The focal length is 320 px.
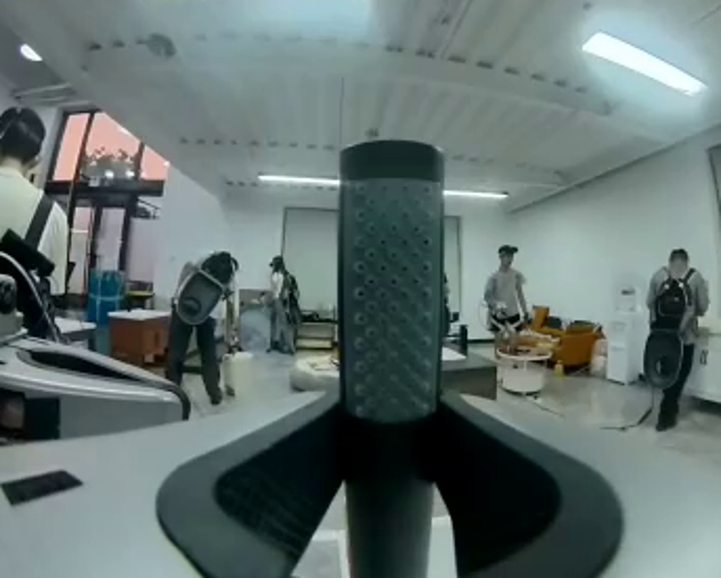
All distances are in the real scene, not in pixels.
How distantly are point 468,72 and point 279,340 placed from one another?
15.374 feet

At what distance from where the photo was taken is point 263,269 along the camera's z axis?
5668 millimetres

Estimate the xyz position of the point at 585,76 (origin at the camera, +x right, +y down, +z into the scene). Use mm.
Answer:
(1807, -1691, 1819)

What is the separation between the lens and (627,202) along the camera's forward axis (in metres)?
2.982

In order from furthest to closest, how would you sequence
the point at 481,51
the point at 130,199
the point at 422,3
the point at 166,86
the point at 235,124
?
1. the point at 130,199
2. the point at 235,124
3. the point at 166,86
4. the point at 481,51
5. the point at 422,3

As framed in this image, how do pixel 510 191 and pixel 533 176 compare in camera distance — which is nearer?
pixel 533 176

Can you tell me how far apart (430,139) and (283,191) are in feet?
10.309

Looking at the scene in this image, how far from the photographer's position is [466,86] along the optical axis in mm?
1969

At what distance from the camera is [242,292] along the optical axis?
555.6 centimetres

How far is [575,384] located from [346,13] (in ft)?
13.735

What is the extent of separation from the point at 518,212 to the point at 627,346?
3206 millimetres

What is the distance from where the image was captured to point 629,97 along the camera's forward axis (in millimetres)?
1931

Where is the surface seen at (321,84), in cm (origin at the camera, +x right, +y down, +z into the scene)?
(-37.4, -174.4, 239.6)

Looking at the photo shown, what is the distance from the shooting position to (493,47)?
1716 millimetres

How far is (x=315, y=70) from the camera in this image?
1.937m

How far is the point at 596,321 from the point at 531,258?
1718 millimetres

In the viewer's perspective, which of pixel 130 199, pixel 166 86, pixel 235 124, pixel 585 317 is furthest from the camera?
pixel 130 199

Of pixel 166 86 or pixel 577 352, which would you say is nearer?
pixel 166 86

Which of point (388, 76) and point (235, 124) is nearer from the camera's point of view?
point (388, 76)

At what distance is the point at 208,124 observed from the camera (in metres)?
3.165

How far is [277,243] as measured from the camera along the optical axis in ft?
18.648

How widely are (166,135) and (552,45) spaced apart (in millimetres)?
4137

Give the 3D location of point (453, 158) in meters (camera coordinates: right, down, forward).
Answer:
(1.244, -1.758, 3.898)
